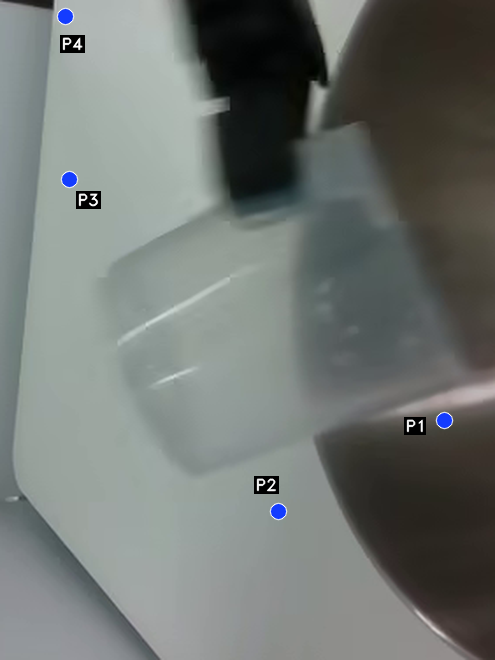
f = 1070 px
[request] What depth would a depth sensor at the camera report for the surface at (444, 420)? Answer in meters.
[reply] around 0.355 m
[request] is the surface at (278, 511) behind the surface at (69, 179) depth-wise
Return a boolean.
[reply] false
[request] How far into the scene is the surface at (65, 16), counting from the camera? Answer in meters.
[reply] around 0.746 m
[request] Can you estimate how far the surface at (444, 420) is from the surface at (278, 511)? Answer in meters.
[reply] around 0.189 m
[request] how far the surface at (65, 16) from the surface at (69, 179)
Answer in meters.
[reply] around 0.110 m
